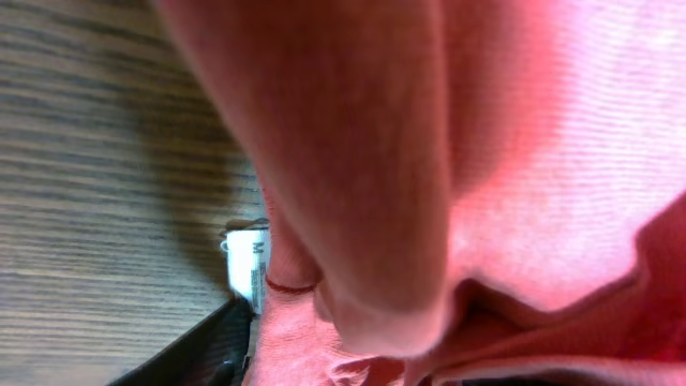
finger alignment to the white label at pixel 247,247 - left: 22 mm, up: 24 mm
the white label at pixel 247,247 distance from lens - 83 mm
